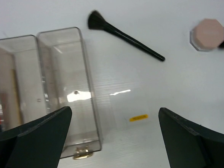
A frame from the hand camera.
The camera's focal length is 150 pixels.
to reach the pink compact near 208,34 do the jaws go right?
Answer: Yes.
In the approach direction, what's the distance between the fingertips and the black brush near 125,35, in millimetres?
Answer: 217 millimetres.
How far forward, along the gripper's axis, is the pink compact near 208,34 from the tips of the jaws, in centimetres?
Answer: 21 centimetres.
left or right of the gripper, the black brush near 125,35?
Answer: Right.
